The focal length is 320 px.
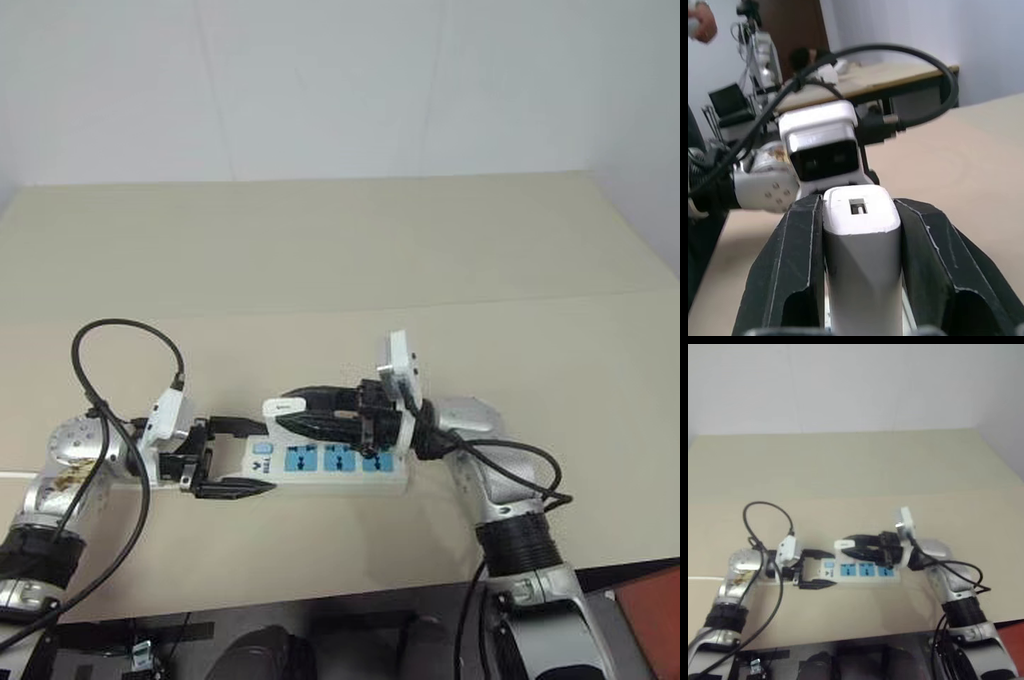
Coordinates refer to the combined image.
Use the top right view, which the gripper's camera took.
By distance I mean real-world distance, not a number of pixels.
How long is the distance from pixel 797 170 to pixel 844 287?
5.31 inches

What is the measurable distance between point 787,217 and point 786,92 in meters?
0.123

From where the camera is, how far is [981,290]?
0.202ft

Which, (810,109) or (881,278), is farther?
(810,109)

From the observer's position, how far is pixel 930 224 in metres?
0.074

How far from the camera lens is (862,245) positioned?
8.2cm

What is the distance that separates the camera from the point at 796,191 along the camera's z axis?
28.0cm

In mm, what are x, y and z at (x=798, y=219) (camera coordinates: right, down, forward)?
(-14, 12, 76)

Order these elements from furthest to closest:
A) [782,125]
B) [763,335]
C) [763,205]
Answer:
[763,205]
[782,125]
[763,335]

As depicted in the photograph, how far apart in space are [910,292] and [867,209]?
0.025 metres

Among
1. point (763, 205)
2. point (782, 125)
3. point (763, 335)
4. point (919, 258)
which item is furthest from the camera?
point (763, 205)

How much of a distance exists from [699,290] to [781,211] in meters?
0.103

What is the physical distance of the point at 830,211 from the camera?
9.0cm

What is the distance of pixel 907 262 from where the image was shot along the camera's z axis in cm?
8.2

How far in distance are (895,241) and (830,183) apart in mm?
146

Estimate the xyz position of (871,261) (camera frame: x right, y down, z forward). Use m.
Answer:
(0.004, 0.025, 0.084)

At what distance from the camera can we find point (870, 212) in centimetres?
8.9

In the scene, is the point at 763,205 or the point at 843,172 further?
the point at 763,205

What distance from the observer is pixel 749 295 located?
5.8 centimetres

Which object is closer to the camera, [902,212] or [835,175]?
[902,212]

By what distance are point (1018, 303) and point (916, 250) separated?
2.3 cm

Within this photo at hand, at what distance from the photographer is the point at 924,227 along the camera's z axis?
7.4 cm

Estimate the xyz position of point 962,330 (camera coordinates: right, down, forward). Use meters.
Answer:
(0.021, 0.033, 0.064)
